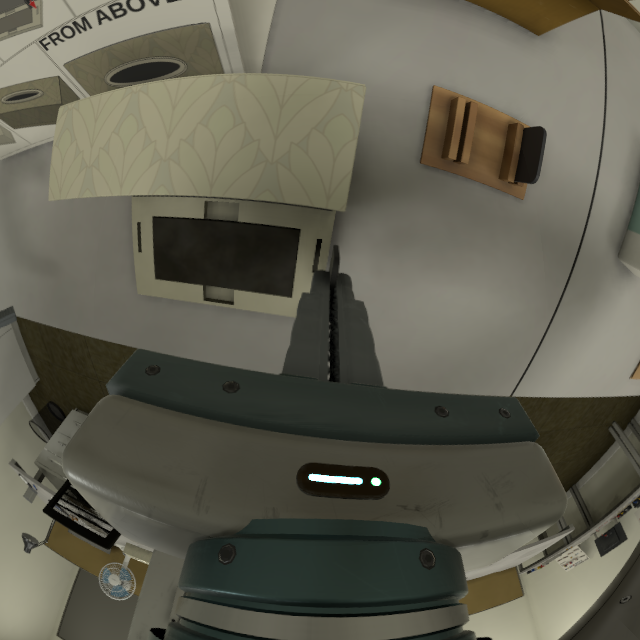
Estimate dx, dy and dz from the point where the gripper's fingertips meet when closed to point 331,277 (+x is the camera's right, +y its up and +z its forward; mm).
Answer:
(0, 2, -32)

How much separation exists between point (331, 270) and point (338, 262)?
0.01 m

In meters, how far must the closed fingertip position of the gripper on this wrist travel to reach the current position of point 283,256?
0.07

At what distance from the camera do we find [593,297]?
0.27 metres

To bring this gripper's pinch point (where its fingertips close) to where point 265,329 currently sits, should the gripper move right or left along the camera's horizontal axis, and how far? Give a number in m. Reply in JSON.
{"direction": "left", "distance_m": 0.066}

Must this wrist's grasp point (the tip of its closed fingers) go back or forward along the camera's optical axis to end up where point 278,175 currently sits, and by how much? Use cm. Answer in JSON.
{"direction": "back", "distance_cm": 7.9}

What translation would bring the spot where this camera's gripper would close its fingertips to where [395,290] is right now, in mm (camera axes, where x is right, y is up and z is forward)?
(69, 6, 76)

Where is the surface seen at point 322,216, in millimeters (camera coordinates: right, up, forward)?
(2, 90, 239)

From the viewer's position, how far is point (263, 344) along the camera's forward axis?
1.043ft

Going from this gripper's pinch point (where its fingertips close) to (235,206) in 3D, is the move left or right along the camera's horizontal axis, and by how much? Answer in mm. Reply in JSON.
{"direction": "left", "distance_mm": 85}

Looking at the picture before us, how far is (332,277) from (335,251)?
0.079 feet

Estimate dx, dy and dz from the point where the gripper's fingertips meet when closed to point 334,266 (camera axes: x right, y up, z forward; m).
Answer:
(0.001, 0.009, -0.034)

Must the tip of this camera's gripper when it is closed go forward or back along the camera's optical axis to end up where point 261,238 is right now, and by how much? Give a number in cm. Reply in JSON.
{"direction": "forward", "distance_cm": 4.3}

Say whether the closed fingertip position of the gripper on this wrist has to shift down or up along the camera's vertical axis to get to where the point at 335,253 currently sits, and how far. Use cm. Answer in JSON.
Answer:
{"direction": "up", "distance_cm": 1.9}

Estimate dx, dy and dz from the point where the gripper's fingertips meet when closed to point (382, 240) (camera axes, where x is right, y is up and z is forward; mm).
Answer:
(51, 51, 52)

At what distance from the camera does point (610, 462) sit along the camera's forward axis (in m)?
1.77

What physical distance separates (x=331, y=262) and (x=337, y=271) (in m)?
0.03

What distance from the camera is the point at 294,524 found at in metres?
0.04

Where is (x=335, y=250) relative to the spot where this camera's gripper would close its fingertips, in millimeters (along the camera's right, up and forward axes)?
(3, 23, -16)

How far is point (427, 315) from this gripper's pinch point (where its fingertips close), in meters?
0.14
